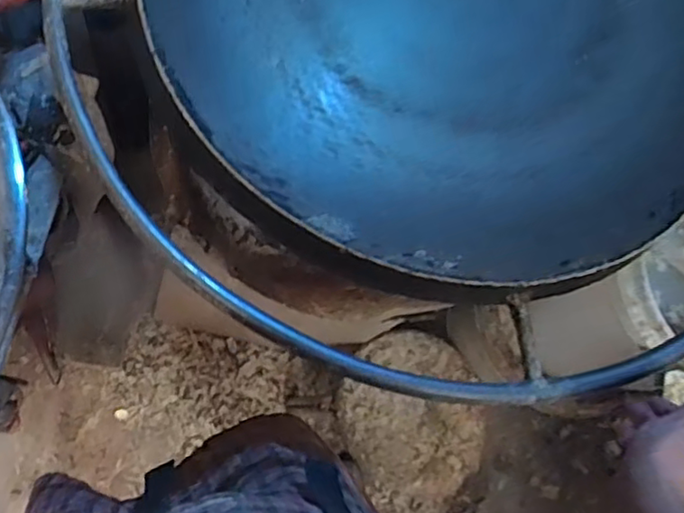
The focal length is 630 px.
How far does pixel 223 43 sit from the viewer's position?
1.893 feet

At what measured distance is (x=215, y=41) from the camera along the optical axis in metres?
0.57

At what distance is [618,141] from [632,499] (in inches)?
12.18

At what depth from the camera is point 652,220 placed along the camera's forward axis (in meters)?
0.67

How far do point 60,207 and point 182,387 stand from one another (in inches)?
27.30

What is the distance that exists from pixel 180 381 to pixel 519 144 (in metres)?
0.93

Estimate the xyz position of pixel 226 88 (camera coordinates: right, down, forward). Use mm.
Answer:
(-110, -159, 569)

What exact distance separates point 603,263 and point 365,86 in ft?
0.88

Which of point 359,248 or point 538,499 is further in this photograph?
point 538,499

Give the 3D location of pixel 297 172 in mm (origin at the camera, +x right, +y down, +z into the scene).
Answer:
(-44, -77, 568)

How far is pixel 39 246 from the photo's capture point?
26.86 inches

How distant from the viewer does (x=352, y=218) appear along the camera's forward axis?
575mm

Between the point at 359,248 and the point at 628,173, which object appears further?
the point at 628,173

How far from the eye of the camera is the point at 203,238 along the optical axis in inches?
32.75

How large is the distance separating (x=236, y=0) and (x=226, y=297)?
292mm

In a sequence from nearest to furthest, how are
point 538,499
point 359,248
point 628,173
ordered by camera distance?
point 359,248, point 628,173, point 538,499

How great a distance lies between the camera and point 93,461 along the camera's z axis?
4.046 feet

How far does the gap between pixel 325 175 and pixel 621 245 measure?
28.0 cm

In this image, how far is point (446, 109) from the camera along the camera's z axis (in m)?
0.62

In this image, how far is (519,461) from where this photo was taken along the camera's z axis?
1.52 m

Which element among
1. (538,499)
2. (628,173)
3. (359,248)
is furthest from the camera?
(538,499)

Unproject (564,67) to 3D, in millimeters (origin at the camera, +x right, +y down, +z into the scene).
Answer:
(207, -188, 655)
